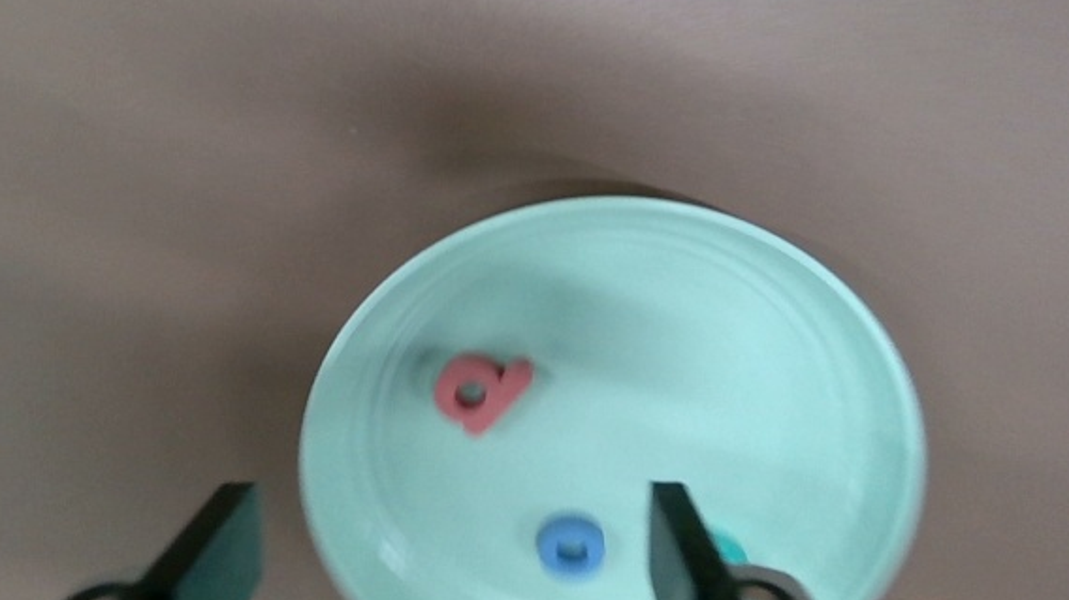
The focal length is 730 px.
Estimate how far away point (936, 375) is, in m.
0.24
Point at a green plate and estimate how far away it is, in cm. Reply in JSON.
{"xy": [702, 356], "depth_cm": 23.8}
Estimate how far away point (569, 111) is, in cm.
22.1
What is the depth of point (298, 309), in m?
0.25
